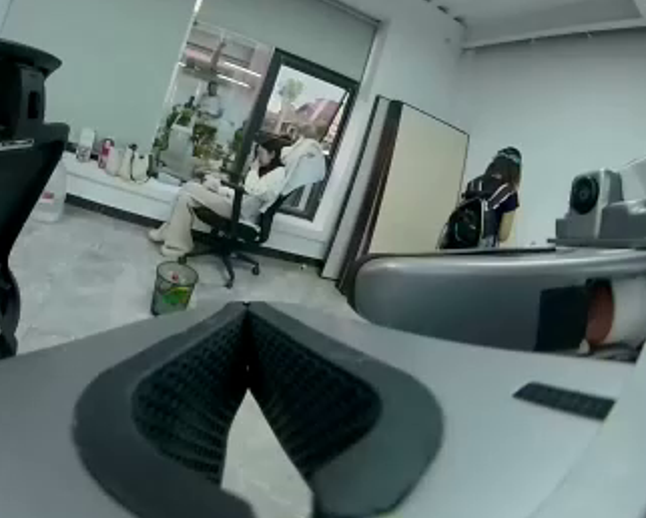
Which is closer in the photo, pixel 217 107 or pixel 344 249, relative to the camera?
pixel 217 107

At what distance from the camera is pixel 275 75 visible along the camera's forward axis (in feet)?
8.217

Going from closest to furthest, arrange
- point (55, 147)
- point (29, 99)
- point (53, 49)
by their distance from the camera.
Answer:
point (29, 99), point (55, 147), point (53, 49)

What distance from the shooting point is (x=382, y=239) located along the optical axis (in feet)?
9.285

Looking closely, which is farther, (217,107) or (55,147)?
(217,107)

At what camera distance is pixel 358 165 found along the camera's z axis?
9.584 ft

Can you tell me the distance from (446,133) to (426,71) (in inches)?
28.86

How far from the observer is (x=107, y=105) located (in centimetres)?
198.0

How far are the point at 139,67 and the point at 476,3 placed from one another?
3.358m

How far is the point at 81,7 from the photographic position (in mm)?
1440

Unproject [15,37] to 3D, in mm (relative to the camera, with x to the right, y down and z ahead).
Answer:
(-2686, -1776, 1283)

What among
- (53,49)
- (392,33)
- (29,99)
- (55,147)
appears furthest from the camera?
(392,33)

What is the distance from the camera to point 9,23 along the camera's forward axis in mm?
1186

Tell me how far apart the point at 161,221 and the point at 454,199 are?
2896mm

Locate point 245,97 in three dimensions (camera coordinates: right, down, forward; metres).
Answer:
(-0.692, -1.505, 2.511)

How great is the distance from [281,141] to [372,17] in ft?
5.911

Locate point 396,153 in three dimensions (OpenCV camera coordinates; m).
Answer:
(0.692, -0.914, 2.684)

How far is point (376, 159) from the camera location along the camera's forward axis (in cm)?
283.4

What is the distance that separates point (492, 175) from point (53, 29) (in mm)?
3821

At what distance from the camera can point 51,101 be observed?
173.3cm

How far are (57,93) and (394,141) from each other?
3.160m

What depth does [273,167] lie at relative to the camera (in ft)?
7.405

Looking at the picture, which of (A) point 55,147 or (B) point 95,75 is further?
(B) point 95,75
